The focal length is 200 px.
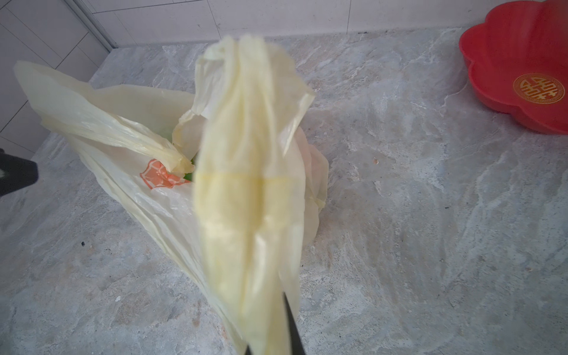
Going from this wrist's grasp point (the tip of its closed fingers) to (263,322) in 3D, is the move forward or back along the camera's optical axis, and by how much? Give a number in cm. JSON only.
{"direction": "back", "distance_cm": 1.8}

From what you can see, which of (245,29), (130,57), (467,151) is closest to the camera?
(467,151)

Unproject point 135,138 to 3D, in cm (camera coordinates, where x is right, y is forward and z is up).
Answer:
(-11.3, 16.0, 3.6)

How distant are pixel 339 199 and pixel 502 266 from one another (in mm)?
194

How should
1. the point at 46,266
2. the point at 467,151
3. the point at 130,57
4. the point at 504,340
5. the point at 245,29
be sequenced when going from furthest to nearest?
1. the point at 130,57
2. the point at 245,29
3. the point at 46,266
4. the point at 467,151
5. the point at 504,340

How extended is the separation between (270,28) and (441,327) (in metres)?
0.618

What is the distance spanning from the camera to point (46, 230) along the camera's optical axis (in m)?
0.390

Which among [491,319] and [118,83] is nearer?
[491,319]

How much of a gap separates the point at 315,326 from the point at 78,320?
0.358m

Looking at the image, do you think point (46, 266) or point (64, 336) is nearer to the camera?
point (64, 336)

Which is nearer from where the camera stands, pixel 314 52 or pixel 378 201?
pixel 378 201

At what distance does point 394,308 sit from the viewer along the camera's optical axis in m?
0.236

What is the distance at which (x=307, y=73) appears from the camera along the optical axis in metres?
0.424

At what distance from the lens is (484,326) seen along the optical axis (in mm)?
215

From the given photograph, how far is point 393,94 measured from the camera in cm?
35.8

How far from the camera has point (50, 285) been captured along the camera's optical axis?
0.338 meters

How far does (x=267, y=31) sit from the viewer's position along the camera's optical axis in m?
0.509

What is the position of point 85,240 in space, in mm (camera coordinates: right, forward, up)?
(-348, 362, -91)

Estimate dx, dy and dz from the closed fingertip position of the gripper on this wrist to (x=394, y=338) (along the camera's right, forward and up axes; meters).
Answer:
(0.134, 0.130, -0.109)

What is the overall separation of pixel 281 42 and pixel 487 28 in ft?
1.225

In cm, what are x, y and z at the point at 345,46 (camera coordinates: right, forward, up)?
(15.1, 43.3, 28.5)

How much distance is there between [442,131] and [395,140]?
0.070 meters

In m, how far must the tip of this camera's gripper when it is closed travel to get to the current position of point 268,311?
0.018

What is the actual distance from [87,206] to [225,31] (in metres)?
0.509

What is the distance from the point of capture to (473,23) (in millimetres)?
396

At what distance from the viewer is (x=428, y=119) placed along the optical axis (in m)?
0.325

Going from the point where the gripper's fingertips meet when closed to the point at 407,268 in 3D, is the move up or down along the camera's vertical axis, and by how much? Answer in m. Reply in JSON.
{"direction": "down", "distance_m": 0.045}
